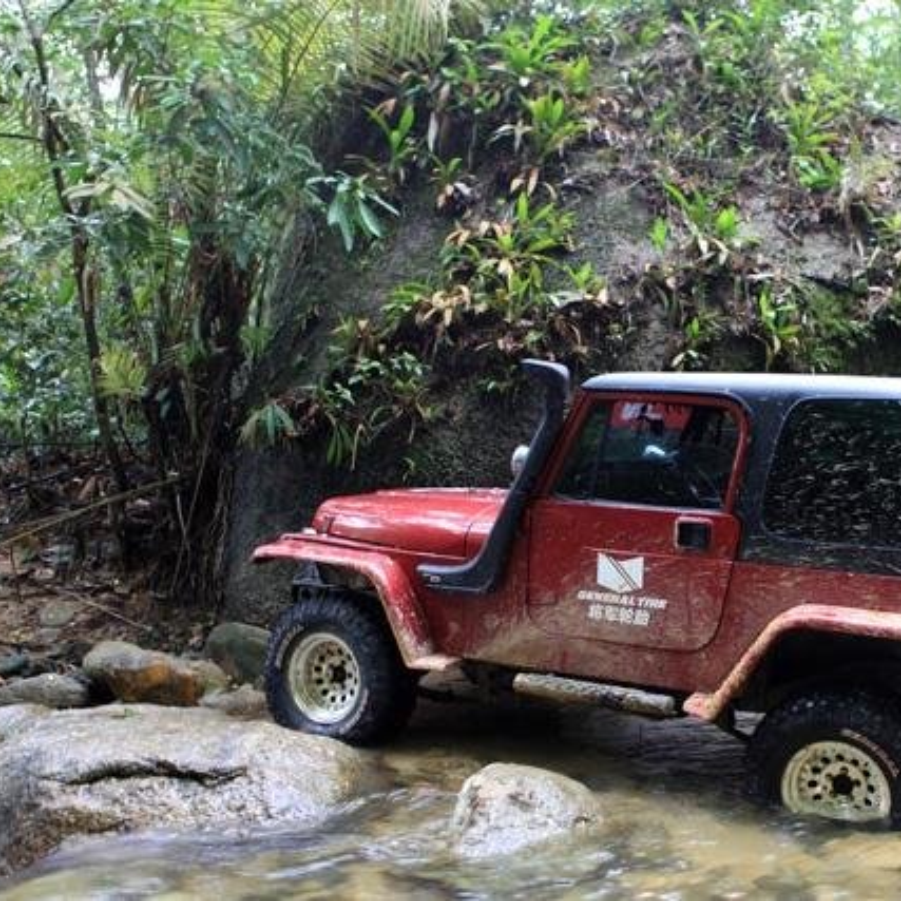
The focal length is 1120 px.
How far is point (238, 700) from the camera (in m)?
6.070
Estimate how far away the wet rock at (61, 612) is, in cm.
782.8
